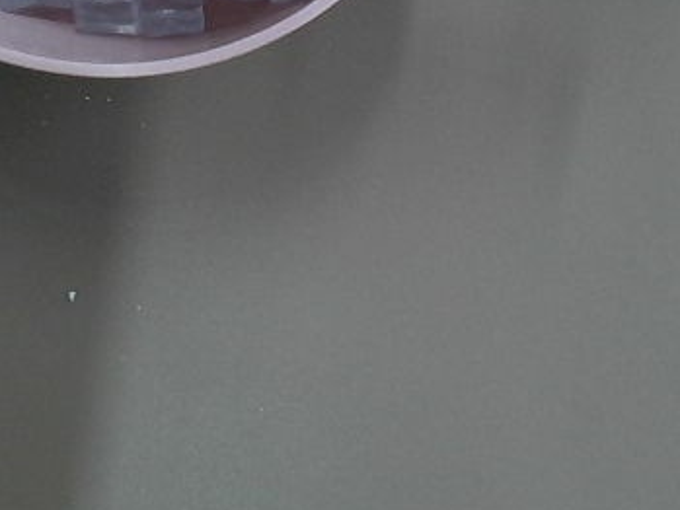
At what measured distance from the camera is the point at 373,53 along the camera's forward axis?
1.101 ft

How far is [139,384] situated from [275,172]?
0.10m

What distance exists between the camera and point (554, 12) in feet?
1.10

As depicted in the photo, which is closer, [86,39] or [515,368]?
[86,39]

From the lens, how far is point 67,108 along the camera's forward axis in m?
0.33

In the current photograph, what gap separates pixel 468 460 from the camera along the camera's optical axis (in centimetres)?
35.9

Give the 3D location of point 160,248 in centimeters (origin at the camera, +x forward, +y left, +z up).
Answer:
(34.1, 6.8, 0.3)

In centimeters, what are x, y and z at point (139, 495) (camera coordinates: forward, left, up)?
(35.4, 7.8, -9.3)

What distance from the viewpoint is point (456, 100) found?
33.9 cm

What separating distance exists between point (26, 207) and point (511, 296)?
18.7 centimetres

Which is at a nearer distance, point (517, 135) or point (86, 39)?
point (86, 39)

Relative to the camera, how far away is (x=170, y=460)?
35.3cm

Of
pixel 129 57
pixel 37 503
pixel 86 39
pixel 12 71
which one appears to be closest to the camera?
pixel 129 57

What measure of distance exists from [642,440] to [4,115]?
0.28 meters

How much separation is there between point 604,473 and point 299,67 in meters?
0.20

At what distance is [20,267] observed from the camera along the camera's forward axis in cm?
34.0

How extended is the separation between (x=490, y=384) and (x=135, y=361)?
0.452 feet

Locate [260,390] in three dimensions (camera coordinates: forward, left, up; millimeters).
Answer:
(351, 31, -52)

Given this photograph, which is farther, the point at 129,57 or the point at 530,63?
the point at 530,63

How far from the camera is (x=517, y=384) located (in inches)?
14.00

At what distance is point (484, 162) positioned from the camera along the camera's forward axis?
343 mm

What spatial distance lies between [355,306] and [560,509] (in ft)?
0.38

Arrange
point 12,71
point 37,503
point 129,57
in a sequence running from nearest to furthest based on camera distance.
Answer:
point 129,57, point 12,71, point 37,503
